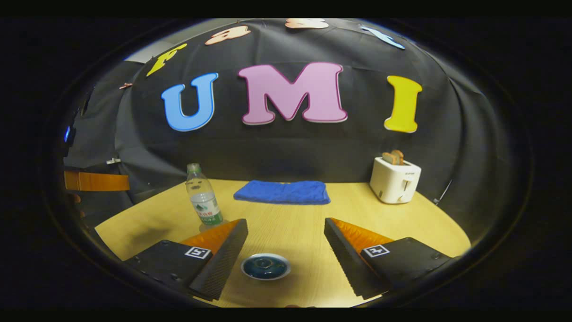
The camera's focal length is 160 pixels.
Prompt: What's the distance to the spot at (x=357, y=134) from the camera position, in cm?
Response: ~54.1 cm

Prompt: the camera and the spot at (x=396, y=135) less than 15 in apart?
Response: no

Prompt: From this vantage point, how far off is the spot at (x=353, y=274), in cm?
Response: ~6.3 cm

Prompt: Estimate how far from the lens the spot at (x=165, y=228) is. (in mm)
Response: ~317 mm

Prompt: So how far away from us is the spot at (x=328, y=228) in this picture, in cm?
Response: ~13.0 cm

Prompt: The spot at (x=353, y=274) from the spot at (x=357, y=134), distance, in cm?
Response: ~57.1 cm

